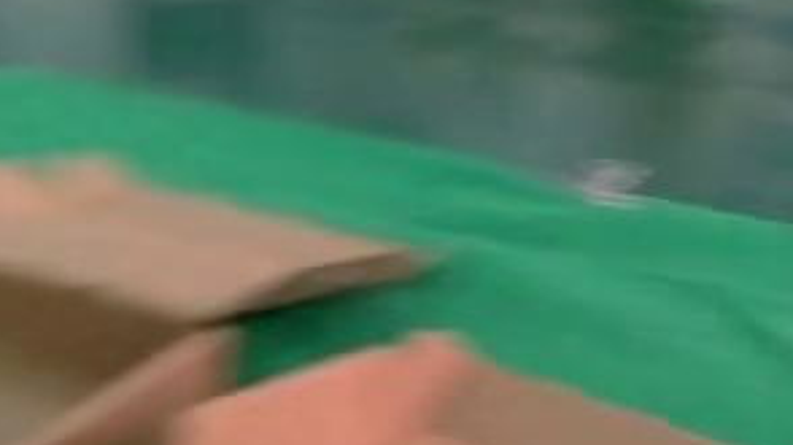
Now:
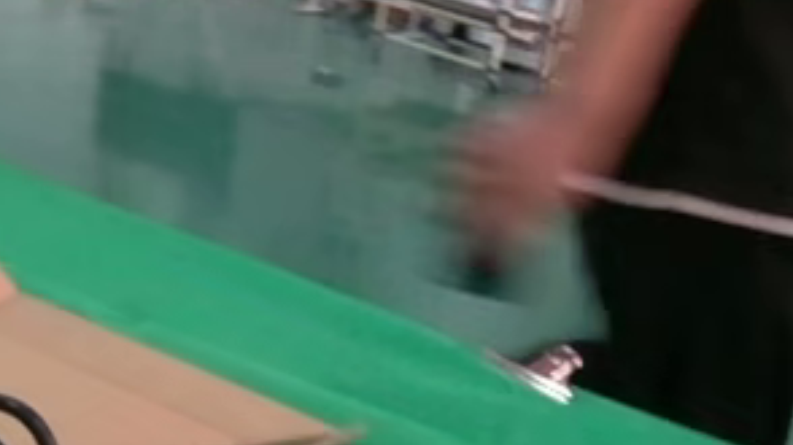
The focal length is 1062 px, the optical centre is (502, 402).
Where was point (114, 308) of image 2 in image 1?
[208, 183]
